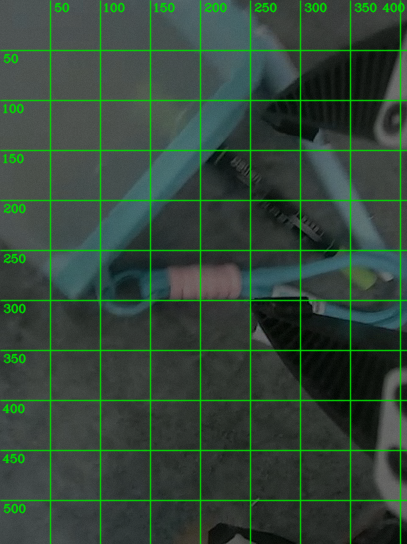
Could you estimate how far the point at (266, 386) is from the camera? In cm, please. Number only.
17.8
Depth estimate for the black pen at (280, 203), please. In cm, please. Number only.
17.9
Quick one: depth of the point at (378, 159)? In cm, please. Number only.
19.8
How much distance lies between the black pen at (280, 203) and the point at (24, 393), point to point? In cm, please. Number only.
13.6
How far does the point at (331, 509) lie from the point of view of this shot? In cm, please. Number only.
18.5
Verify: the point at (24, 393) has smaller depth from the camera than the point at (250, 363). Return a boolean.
true
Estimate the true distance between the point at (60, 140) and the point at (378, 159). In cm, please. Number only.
15.5
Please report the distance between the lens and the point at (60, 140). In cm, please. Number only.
16.0
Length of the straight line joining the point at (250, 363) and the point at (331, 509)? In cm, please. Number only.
8.3
